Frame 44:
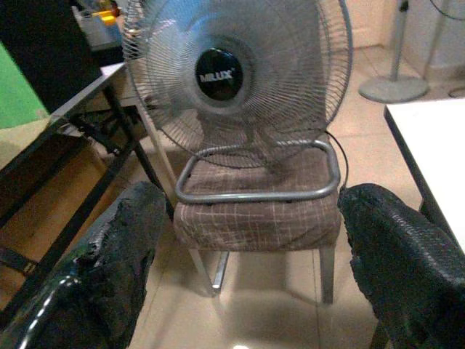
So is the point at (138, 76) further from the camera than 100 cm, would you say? Nope.
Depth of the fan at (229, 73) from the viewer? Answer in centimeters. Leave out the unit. 48.7
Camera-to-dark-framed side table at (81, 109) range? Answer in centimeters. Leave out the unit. 62.2
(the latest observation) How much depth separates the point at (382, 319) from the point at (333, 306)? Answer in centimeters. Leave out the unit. 73.5
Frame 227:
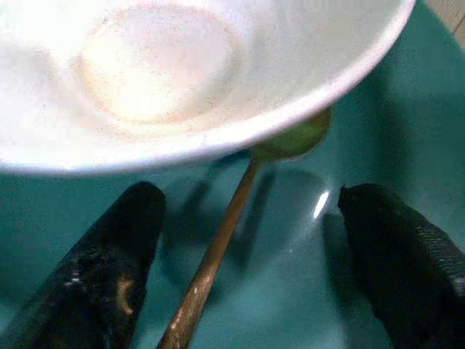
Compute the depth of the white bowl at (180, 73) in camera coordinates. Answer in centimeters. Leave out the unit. 11.7
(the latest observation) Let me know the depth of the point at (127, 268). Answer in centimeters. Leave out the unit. 6.9
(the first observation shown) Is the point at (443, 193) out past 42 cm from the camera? Nope.
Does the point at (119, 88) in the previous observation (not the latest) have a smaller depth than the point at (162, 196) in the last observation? Nope.
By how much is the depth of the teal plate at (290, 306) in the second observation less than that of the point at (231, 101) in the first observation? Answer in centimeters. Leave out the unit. 42.1
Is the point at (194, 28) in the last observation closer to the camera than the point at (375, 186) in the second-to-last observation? Nope.
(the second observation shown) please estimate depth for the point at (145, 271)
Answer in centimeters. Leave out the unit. 7.5
